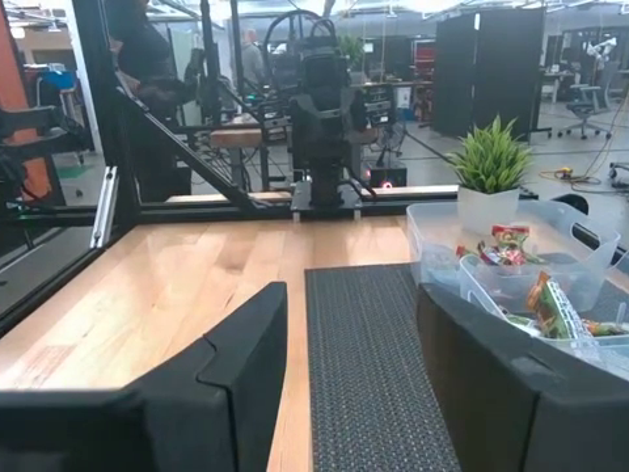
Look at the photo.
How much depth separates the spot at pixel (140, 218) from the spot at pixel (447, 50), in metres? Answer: 4.323 meters
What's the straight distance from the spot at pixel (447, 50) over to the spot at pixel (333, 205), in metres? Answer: 5.124 meters
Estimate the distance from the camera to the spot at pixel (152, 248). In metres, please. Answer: 0.653 meters
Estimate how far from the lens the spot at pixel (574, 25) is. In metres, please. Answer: 4.530 meters
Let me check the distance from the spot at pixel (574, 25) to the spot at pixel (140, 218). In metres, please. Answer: 5.411 meters
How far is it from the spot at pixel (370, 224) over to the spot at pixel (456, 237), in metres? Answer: 0.171 meters
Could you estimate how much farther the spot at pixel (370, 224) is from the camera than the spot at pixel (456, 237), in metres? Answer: 0.138 meters
